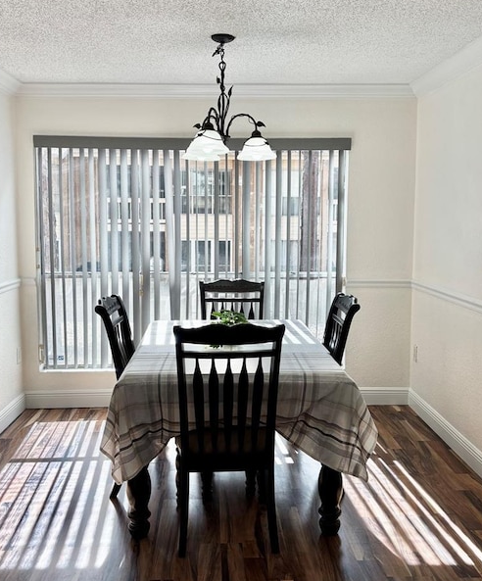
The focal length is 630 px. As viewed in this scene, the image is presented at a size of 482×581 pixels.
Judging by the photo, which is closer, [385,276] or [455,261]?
[455,261]

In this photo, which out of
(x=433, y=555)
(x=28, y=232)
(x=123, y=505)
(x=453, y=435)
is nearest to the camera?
(x=433, y=555)

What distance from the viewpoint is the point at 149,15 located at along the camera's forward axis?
10.3 feet

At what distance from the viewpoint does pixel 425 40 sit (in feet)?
11.9

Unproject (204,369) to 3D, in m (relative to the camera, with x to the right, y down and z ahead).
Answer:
(-0.17, 0.37, 2.93)

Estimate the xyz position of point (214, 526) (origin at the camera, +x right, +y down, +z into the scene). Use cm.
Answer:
(-13, 114, 300)

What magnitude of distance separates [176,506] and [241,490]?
1.26 ft

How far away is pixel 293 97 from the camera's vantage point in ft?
16.0

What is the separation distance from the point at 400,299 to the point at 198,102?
2.21 m

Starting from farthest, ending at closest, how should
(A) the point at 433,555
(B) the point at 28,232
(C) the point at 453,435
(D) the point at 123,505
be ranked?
(B) the point at 28,232
(C) the point at 453,435
(D) the point at 123,505
(A) the point at 433,555

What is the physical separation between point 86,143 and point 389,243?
2.48 metres

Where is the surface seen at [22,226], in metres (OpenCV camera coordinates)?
(-1.70, -0.49, 4.89)

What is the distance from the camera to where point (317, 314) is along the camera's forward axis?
5079 mm

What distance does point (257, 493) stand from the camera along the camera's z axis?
11.0ft

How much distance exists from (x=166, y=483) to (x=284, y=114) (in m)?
2.92

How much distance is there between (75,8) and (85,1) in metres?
0.12

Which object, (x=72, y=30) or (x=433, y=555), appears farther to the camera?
(x=72, y=30)

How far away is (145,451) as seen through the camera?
2.76 metres

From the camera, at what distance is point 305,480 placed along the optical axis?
11.7 feet

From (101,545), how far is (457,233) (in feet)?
9.30

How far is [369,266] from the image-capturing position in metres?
5.04

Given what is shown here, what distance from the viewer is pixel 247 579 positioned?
101 inches

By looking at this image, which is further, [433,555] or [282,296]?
[282,296]
